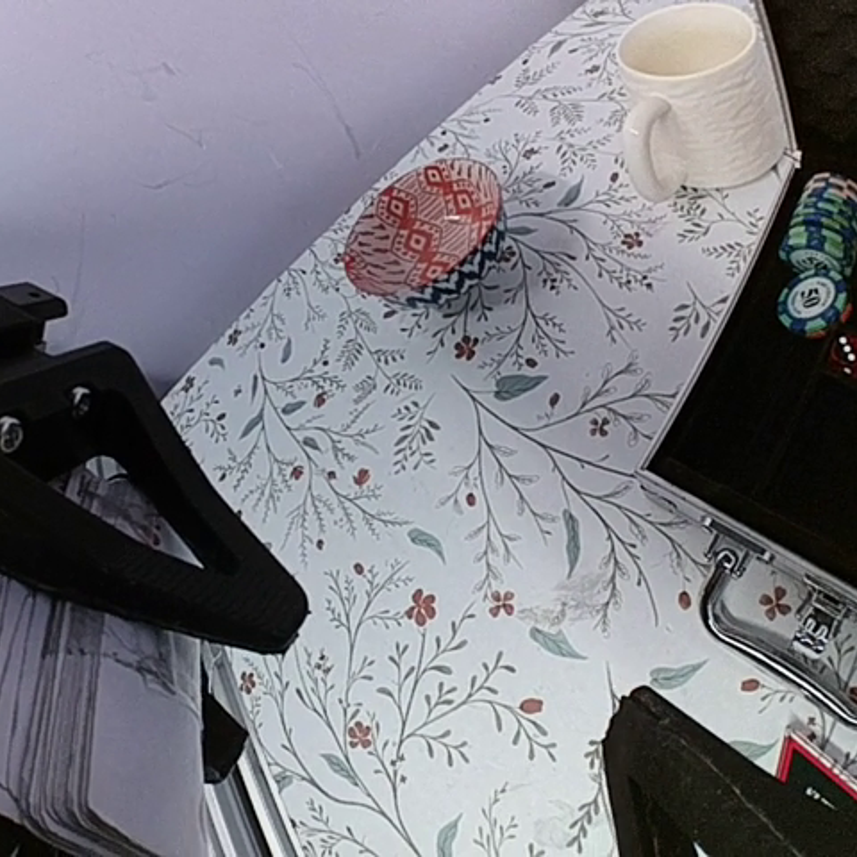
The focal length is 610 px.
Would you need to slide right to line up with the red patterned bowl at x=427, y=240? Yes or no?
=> yes
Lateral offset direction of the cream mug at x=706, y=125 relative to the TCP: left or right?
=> right
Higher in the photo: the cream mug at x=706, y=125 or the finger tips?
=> the cream mug at x=706, y=125
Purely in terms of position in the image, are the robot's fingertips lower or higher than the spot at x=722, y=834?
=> higher
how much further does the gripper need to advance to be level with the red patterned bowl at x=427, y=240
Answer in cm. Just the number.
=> 38.2
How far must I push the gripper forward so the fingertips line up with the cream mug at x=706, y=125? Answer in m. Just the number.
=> 0.254
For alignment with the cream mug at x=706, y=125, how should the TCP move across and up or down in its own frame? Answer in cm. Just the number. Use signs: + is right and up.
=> (20.2, 12.3)
